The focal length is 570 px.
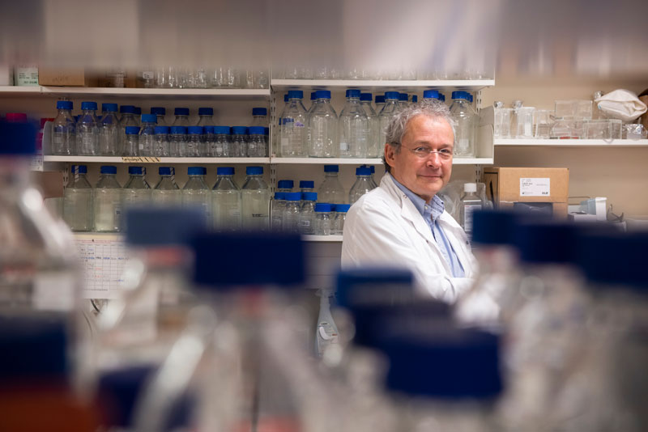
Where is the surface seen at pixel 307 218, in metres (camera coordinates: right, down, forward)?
(-0.09, 0.01, 2.99)

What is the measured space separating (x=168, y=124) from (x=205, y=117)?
24 cm

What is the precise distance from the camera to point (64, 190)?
3.09 meters

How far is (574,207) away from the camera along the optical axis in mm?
3090

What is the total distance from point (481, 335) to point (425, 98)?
2.46 m

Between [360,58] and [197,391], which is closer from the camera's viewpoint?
[197,391]

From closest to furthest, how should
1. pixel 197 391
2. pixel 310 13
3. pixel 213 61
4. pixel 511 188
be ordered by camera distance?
pixel 197 391, pixel 310 13, pixel 213 61, pixel 511 188

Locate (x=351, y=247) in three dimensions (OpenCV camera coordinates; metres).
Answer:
(0.10, 0.12, 2.10)

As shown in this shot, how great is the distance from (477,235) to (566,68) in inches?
25.0

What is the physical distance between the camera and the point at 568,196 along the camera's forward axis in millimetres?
3098

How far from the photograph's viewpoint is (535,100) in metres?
3.23

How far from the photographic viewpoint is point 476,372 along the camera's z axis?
268 mm

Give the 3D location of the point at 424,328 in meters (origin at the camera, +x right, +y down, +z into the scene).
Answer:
(0.05, 0.06, 0.30)

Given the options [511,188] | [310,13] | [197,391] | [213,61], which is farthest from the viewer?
[511,188]

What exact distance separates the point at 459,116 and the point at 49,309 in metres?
2.89

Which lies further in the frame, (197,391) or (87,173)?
(87,173)

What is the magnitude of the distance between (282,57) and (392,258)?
1.08 m

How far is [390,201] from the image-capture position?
85.7 inches

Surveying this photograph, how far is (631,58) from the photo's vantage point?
2.92ft

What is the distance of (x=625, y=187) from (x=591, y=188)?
0.67ft

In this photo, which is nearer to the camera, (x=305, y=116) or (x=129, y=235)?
(x=129, y=235)

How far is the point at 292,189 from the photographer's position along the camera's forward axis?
10.5ft

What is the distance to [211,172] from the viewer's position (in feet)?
10.6
